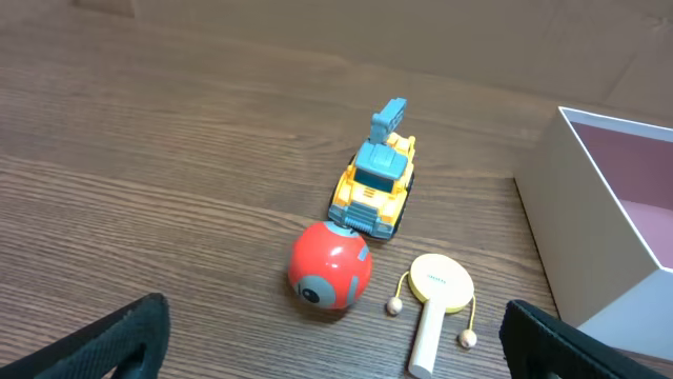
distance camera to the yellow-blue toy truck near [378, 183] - 10.8 in.
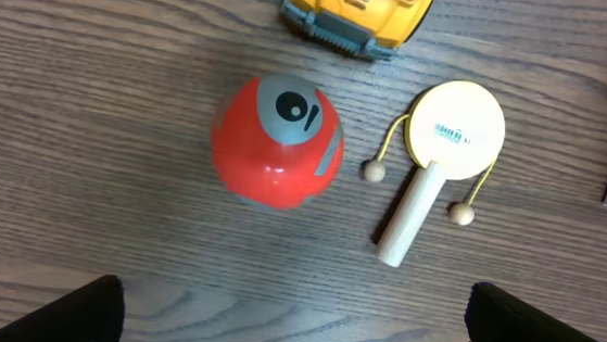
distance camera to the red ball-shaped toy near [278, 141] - 5.1 in.
